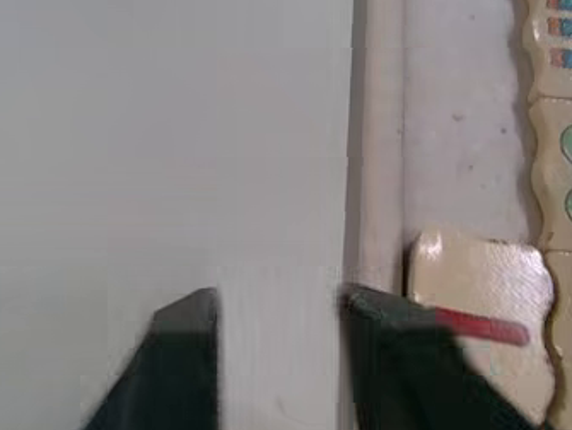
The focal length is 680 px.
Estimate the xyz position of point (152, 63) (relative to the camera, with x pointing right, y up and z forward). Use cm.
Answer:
(-3.1, 3.5, 15.7)

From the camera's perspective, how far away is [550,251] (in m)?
0.144

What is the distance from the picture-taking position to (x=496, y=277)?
0.141 m

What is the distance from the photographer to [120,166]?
0.147m

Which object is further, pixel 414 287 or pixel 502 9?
pixel 502 9

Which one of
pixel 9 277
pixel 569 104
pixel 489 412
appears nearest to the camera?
pixel 489 412

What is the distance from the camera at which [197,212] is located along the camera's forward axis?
14.5 cm

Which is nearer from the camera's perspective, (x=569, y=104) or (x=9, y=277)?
(x=9, y=277)

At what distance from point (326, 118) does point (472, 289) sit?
4.9 cm

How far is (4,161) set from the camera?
14.5 cm

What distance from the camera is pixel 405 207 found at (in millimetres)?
149

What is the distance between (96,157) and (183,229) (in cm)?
2.6

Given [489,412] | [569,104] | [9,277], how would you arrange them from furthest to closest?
1. [569,104]
2. [9,277]
3. [489,412]

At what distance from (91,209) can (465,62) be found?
9.2 cm

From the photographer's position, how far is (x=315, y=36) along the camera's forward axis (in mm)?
163

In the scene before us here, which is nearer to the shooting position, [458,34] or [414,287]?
[414,287]

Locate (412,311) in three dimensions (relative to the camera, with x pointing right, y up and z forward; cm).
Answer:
(1.6, -1.3, 9.1)

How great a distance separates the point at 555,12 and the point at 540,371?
8.4cm

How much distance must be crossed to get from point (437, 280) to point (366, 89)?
0.155ft

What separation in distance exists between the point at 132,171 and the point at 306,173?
3.8cm

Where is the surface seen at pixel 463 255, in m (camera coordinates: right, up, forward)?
(0.036, -0.008, 0.143)

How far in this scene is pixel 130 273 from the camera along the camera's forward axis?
0.139m

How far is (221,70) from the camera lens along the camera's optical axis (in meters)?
0.158
